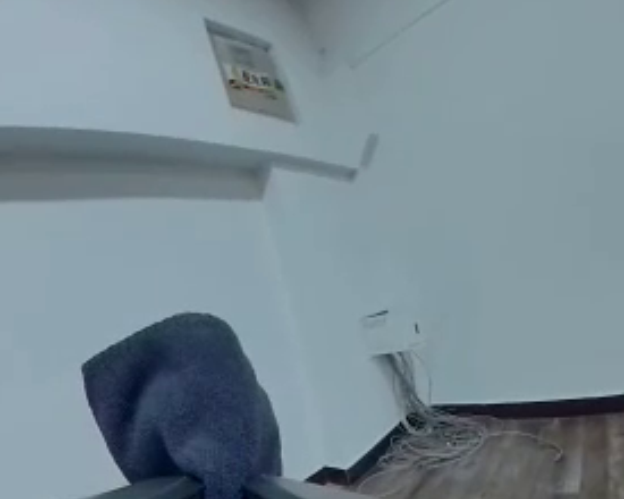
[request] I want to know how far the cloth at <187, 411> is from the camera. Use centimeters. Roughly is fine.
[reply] Depth: 9 centimeters.
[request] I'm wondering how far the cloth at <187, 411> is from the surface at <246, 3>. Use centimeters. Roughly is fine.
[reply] I get 233 centimeters.
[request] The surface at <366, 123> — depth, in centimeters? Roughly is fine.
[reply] Its depth is about 207 centimeters.
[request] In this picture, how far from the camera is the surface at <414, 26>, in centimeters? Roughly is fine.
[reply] Roughly 182 centimeters.
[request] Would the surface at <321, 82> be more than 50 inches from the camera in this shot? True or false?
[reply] true
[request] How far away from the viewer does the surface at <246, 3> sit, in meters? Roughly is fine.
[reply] The camera is 1.84 meters from the surface at <246, 3>.
